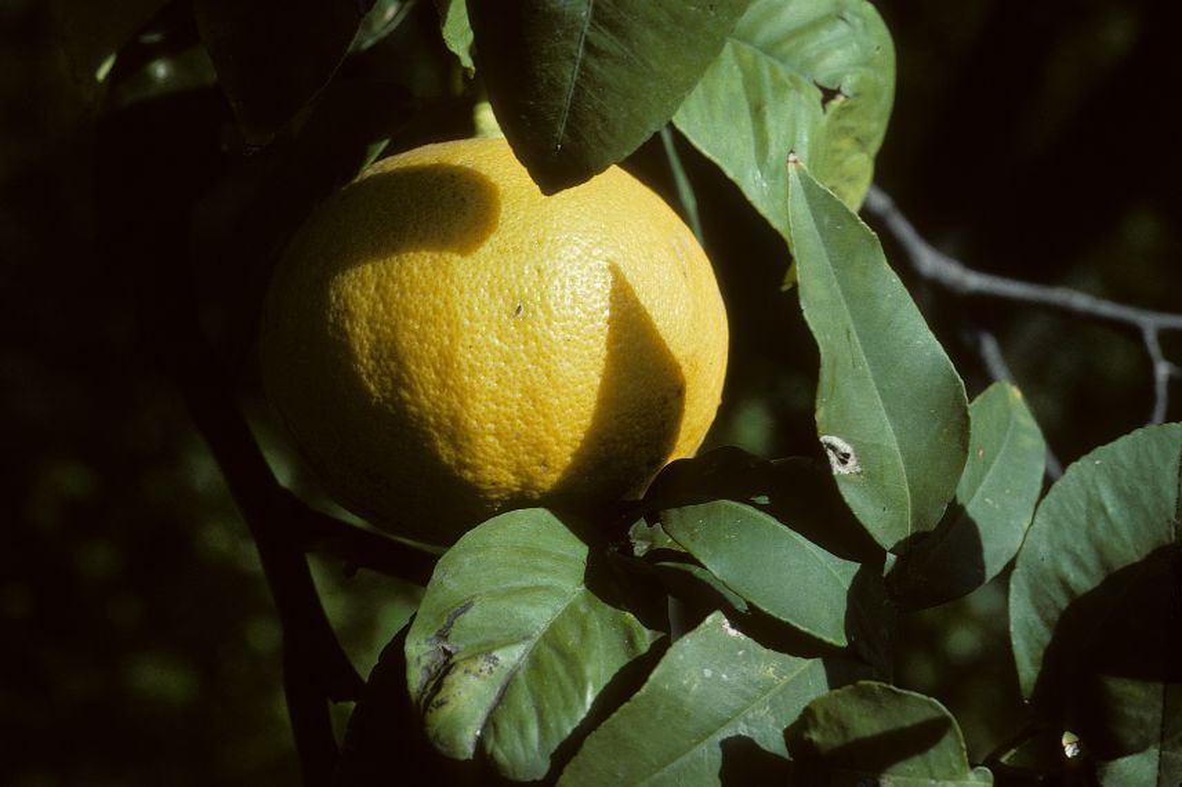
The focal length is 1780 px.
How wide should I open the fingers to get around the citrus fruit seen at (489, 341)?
97mm

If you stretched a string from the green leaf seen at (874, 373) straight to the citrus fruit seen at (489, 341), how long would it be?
78mm

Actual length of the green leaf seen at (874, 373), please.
77mm

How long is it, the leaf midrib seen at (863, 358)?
75mm

